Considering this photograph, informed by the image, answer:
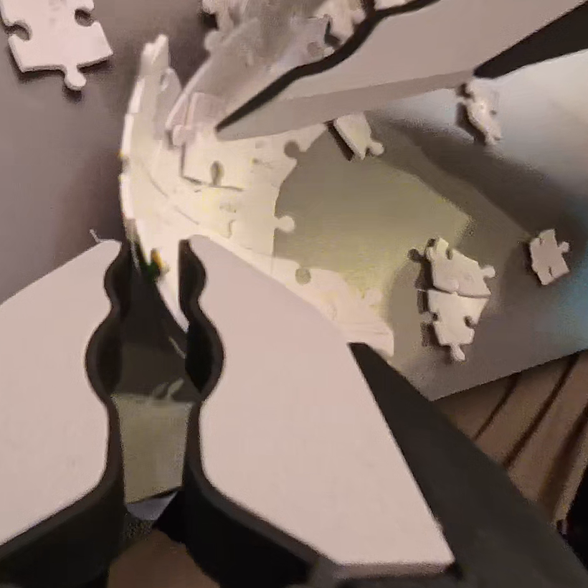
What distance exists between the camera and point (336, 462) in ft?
0.254

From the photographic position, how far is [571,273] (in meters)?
0.363

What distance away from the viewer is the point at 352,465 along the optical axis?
0.077 meters

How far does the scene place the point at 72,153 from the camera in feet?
0.490

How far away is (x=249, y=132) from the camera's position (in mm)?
160

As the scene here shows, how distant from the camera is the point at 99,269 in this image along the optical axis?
0.350 feet

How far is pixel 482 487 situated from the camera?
3.10 inches

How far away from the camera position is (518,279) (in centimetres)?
31.8

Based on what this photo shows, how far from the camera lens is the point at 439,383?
0.259 m
